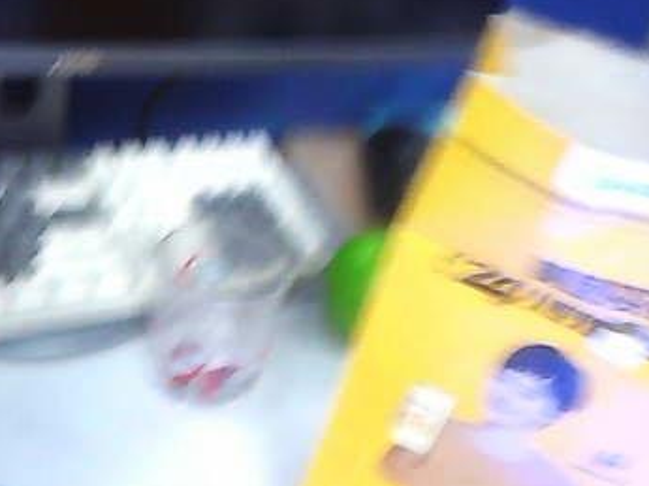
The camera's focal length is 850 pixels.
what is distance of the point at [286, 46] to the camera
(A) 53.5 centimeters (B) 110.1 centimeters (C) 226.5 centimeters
(A) 53.5 centimeters

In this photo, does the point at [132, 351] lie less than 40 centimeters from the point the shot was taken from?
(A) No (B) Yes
(A) No

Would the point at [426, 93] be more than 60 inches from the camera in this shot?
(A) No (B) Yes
(A) No

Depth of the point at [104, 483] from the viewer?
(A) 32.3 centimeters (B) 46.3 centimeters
(B) 46.3 centimeters

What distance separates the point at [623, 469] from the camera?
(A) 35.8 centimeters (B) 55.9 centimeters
(A) 35.8 centimeters

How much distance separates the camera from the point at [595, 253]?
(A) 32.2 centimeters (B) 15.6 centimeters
(A) 32.2 centimeters

